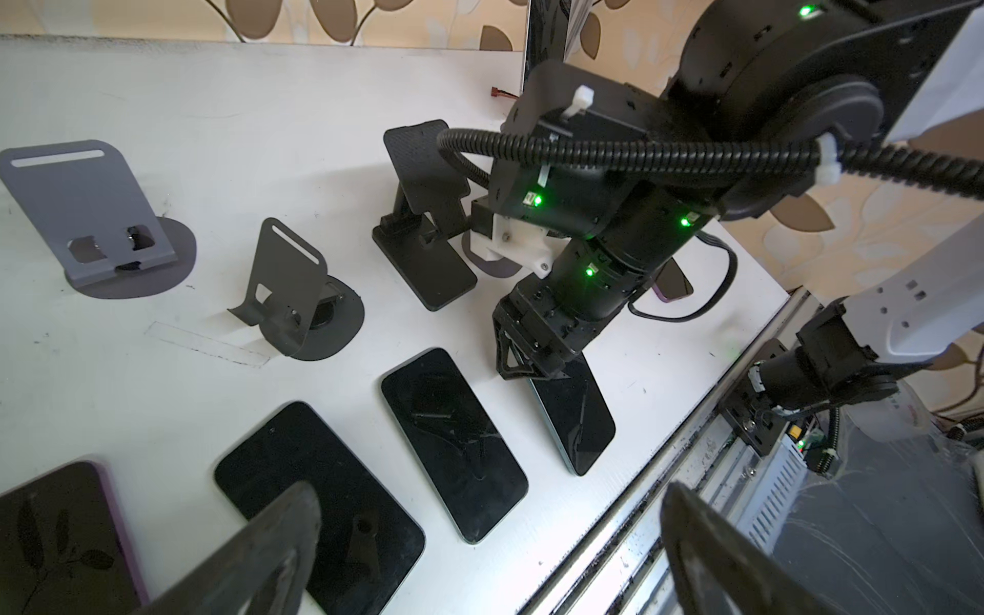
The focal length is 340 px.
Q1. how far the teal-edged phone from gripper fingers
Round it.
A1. 0.25 metres

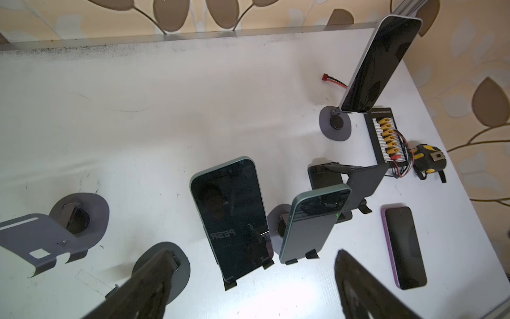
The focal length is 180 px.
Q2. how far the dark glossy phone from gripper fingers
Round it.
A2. 0.11 metres

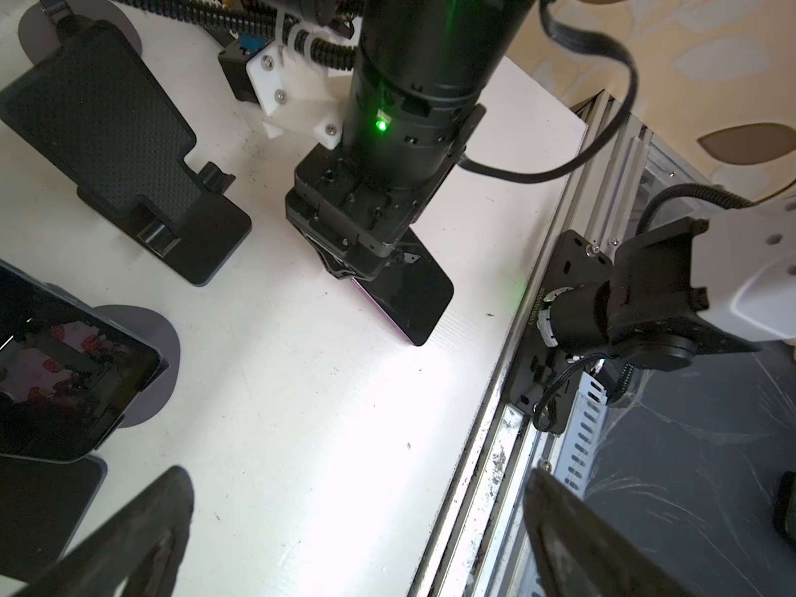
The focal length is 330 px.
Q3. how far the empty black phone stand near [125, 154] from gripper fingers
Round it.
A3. 0.20 metres

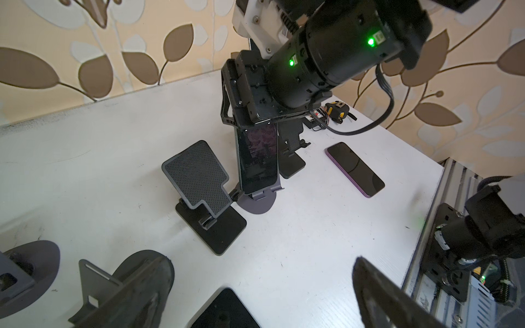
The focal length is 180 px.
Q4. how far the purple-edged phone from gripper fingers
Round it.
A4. 0.42 metres

